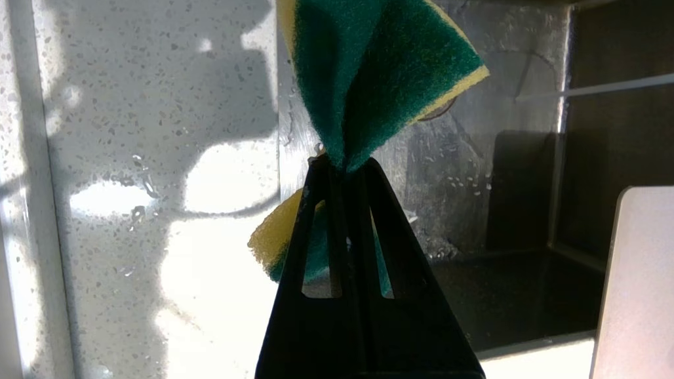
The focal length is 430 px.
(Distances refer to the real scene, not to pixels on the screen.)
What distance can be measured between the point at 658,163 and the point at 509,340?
0.296 m

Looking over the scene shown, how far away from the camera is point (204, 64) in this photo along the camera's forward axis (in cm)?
28.3

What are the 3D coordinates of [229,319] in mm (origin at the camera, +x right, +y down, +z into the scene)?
(-82, 99, 321)

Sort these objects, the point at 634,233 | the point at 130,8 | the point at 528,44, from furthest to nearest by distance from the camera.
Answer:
the point at 528,44
the point at 634,233
the point at 130,8

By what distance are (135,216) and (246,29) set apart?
150mm

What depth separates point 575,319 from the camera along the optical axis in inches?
18.80

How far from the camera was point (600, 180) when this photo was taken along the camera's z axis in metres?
0.600

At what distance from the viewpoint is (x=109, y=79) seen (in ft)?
0.871

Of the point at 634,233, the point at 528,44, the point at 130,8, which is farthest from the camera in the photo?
the point at 528,44

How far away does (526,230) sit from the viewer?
65.9 cm

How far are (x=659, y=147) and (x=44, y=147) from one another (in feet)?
2.077

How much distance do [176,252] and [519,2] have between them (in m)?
0.542

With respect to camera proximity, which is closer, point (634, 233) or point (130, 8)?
point (130, 8)

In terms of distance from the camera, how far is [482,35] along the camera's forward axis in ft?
1.902

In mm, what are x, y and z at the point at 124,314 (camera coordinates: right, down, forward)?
(-152, 89, 294)

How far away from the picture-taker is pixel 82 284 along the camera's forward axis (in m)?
0.281

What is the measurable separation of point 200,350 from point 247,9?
9.90 inches

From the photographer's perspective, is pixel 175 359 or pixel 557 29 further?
pixel 557 29

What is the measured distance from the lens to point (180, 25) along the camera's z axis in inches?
10.80

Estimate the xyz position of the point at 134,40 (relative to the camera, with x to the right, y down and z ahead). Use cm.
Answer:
(-13.2, -9.7, 26.7)

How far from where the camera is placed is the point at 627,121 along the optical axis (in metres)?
0.560

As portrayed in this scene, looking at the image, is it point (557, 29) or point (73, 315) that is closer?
point (73, 315)

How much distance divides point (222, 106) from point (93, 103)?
0.272ft
